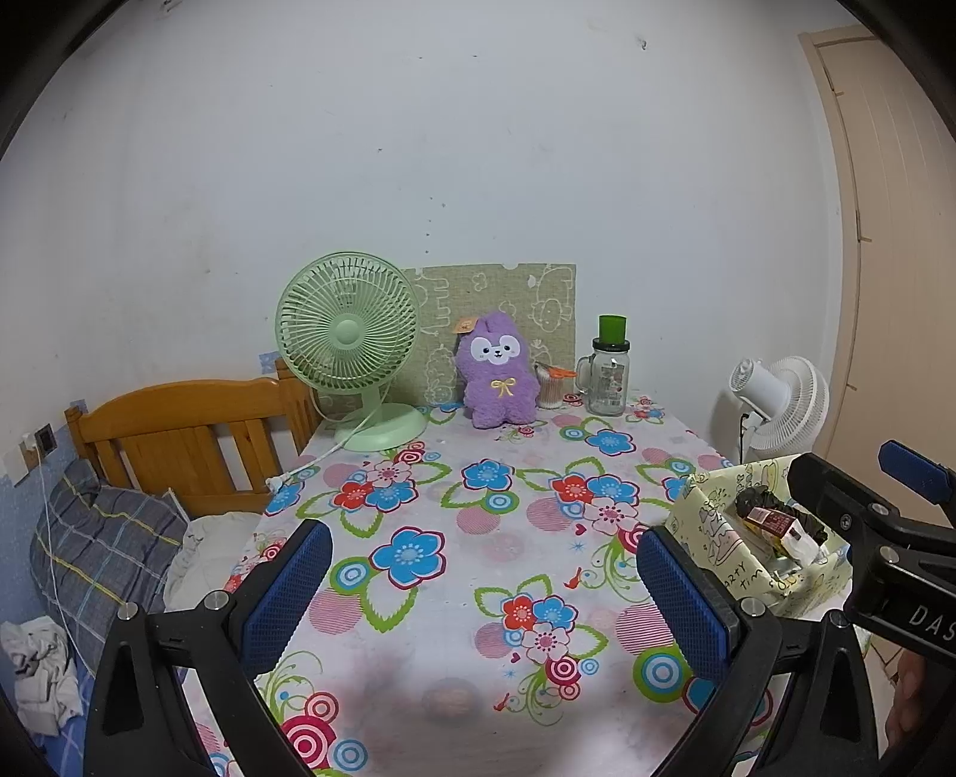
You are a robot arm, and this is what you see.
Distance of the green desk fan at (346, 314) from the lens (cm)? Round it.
Around 47cm.
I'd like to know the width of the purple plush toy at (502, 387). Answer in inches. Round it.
Just about 5in.
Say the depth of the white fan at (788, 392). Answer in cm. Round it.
Maybe 67cm.
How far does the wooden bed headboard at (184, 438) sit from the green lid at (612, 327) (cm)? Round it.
Somewhere around 100cm.
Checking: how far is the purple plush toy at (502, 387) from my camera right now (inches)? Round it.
I'd estimate 25in.
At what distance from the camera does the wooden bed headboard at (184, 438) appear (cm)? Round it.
Roughly 69cm.
